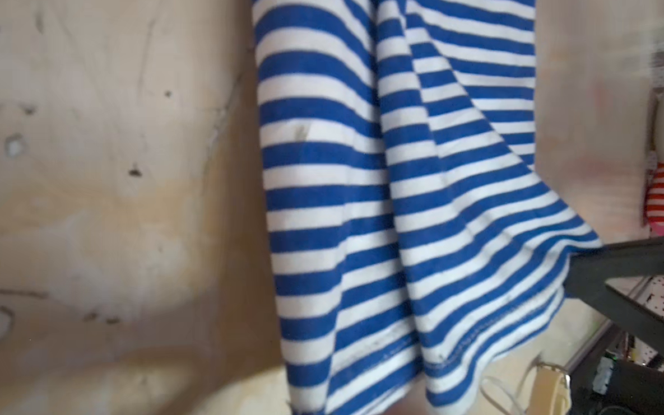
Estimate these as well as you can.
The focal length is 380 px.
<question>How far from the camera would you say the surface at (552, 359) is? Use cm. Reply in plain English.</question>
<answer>Approximately 31.8cm.</answer>
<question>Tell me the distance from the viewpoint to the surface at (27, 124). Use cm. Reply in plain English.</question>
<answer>The camera is 7.0cm from the surface at (27, 124).</answer>
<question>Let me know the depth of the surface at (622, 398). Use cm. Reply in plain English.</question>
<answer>Close to 35.9cm.</answer>
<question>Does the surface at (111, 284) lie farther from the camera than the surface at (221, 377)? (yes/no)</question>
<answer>No.</answer>
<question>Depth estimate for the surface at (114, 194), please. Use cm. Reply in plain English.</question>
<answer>Depth: 8.2cm.</answer>
